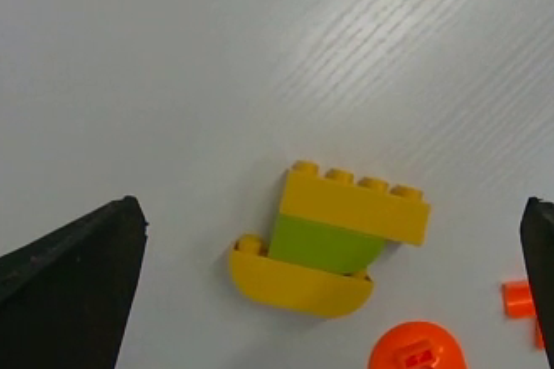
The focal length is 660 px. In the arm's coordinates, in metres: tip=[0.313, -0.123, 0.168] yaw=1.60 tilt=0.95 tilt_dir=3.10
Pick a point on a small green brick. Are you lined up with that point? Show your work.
Small green brick: at (310, 243)
Going straight down, the gripper lands at: (313, 200)
Offset right in the image: about -0.002 m
Offset up in the image: about -0.018 m
Image right, in the arm's axes = (cos(yaw), sin(yaw)) = (cos(1.60), sin(1.60)) = (-0.029, 1.000)
Image up, in the arm's axes = (-sin(yaw), cos(yaw)) = (-1.000, -0.029)
Move = offset right * image right + offset up * image up = -0.002 * (-0.029, 1.000) + (-0.018) * (-1.000, -0.029) = (0.018, -0.001) m
Target = tip + move = (0.313, -0.123) + (0.018, -0.001) = (0.331, -0.124) m
Length of the move = sqrt(0.018^2 + (-0.001)^2) = 0.018 m
Lined up (within 0.02 m)? 0.018 < 0.02, so yes
